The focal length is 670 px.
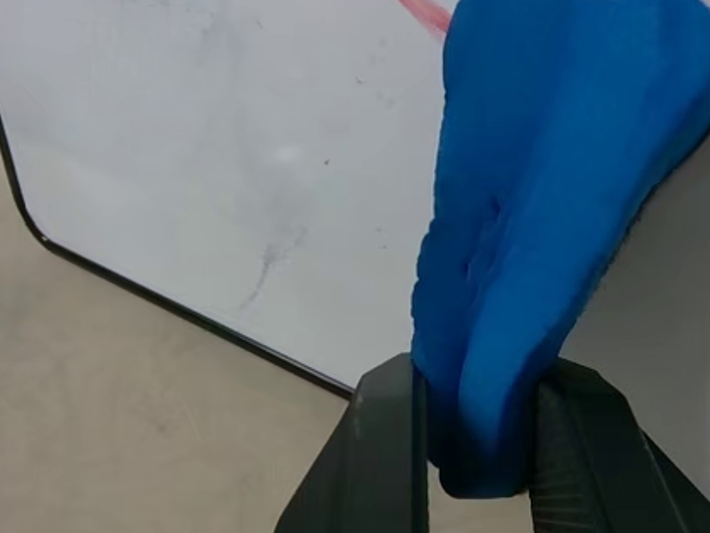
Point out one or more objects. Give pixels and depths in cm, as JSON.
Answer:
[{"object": "eraser", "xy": [565, 171], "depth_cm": 8.5}]

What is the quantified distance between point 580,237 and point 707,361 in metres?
0.045

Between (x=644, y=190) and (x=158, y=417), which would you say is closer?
(x=644, y=190)

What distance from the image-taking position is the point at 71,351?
18.9cm

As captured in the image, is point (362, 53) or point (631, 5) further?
point (362, 53)

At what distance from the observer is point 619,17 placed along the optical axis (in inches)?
3.16

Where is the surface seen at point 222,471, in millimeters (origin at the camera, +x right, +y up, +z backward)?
(-32, -50, -161)

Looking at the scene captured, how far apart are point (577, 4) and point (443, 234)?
3.4cm

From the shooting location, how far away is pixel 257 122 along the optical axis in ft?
0.468

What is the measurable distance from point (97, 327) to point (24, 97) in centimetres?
6.4

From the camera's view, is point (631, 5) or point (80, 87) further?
point (80, 87)

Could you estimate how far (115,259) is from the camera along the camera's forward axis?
0.195 m

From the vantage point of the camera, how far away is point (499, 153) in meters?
0.089

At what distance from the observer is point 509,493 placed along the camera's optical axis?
8.7 cm

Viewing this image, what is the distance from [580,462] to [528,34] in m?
0.054

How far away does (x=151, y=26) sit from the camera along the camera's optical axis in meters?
0.147

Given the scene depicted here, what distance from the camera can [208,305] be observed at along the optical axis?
0.182 metres

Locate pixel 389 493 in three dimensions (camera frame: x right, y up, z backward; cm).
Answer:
(0.3, -2.3, -6.5)
